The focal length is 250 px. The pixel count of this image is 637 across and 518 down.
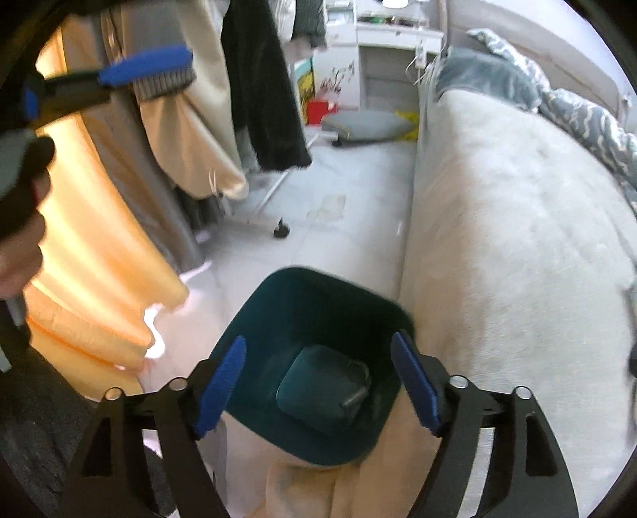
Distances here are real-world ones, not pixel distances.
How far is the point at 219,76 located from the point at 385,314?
1.535 ft

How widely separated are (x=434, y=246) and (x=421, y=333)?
118 millimetres

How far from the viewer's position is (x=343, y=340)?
1.554 feet

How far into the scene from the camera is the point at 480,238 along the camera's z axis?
0.19 meters

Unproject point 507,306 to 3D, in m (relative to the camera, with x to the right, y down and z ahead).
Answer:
(0.133, 0.027, 0.132)

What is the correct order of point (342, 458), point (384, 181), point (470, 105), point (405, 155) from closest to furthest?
1. point (342, 458)
2. point (470, 105)
3. point (384, 181)
4. point (405, 155)

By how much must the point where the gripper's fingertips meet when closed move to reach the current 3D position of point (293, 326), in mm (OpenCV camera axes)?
(-47, 76, 334)

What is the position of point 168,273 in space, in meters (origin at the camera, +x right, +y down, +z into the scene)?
(-0.409, 0.015, 0.586)

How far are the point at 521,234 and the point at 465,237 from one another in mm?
61

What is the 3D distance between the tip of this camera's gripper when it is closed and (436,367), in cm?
6.7

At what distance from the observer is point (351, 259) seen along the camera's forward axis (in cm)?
69.9

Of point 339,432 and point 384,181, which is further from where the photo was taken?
point 384,181

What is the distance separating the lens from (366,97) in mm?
1358

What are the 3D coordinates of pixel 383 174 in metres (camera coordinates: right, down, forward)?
(0.275, -0.390, 0.944)

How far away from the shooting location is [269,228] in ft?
2.64

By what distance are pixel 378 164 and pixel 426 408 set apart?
1.08m

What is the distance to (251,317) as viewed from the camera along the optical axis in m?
0.33

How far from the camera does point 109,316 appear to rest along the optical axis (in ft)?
1.42

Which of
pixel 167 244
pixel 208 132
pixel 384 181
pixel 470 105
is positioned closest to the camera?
pixel 208 132

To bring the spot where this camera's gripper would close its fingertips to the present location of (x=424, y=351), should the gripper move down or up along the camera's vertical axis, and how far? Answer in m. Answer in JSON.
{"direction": "down", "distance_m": 0.039}

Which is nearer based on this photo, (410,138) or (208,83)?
(208,83)

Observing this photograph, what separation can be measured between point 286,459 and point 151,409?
50.4 cm

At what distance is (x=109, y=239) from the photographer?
400 millimetres

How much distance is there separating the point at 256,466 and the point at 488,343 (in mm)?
538

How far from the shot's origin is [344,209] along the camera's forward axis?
0.83 metres

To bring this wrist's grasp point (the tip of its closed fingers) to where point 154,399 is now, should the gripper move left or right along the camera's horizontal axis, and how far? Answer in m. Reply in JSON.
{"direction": "left", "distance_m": 0.058}

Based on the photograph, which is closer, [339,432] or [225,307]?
[339,432]
